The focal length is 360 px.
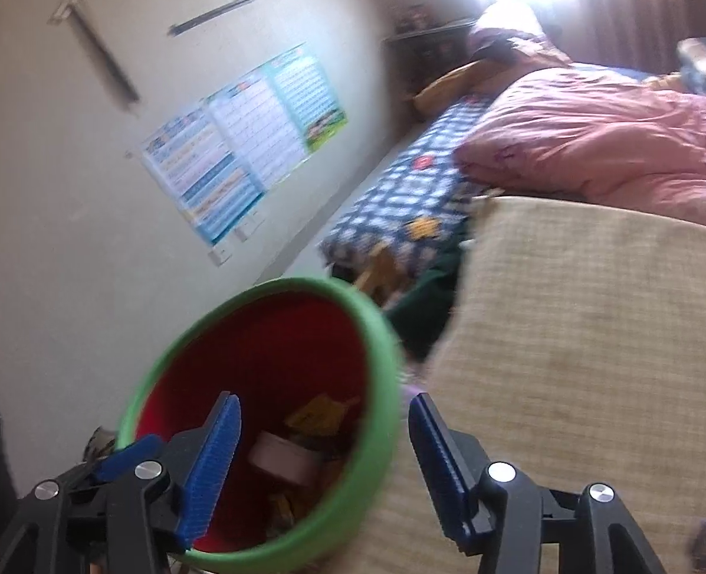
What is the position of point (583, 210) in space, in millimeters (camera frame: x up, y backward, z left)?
(80, -308, -234)

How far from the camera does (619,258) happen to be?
255 mm

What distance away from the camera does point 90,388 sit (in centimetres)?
117.9

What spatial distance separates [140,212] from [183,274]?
1.123 ft

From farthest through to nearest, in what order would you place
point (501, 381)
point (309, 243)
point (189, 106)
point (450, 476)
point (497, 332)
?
point (309, 243) > point (189, 106) > point (497, 332) > point (501, 381) > point (450, 476)

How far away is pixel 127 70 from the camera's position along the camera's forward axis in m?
1.064

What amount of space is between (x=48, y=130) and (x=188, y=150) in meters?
0.634

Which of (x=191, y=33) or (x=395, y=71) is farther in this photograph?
(x=395, y=71)

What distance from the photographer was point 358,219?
1.032 meters

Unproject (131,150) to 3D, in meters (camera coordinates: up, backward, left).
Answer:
(0.562, -1.178, 0.863)

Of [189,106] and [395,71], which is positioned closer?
[189,106]

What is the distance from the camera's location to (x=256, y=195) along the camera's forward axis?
1.707 m

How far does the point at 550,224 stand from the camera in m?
0.313

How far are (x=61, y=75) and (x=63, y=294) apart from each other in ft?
2.846

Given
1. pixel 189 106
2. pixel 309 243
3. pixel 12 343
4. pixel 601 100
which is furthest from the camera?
pixel 309 243

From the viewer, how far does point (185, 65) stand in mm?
1258

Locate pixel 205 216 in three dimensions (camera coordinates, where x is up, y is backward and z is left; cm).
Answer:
(32.4, -150.9, 65.2)

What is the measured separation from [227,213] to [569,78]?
1543 mm

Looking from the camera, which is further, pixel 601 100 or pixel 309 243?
pixel 309 243

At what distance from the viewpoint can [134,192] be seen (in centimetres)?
122.6

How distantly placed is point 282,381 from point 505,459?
25.5 cm

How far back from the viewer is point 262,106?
1.618 meters

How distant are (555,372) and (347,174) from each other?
2.106 m
